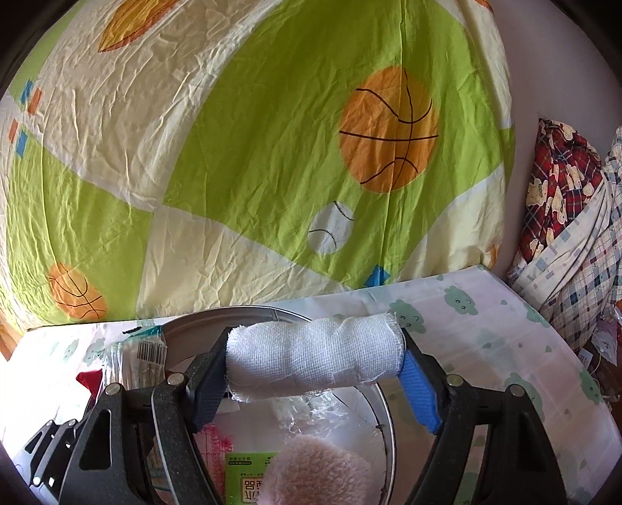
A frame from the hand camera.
Q1. What is the distance between the white gauze roll at (311, 357) and the surface at (265, 74), measured point to point? I need it in mm. Roughly is fine.
A1. Straight line: 264 millimeters.

Q2. What is the distance between the surface at (277, 153) and the surface at (269, 303), measured point to point? I need it in mm. Roughly is fine.
A2. Straight line: 203 millimeters.

Q3. What is the distance between the surface at (326, 138) and the surface at (345, 322), measured point to point? I need it in mm. Roughly is fine.
A3. Straight line: 221 millimeters.

Q4. What is the distance between the surface at (270, 368) and the surface at (330, 121), measured point to point? I need it in mm. Roughly is fine.
A4. Straight line: 254 millimeters.

